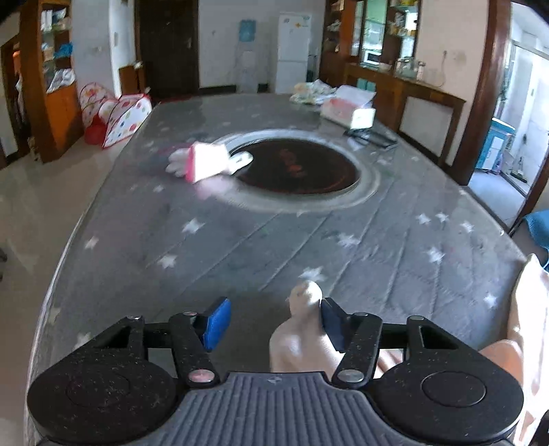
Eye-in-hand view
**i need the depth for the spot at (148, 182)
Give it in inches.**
14.3 inches

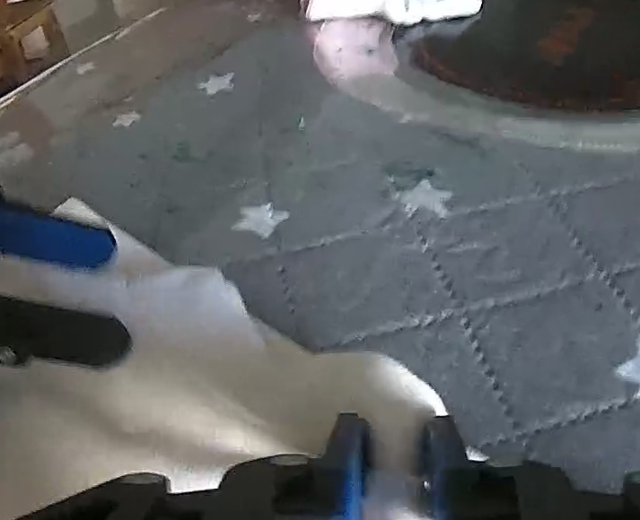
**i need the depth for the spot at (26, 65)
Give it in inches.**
70.8 inches

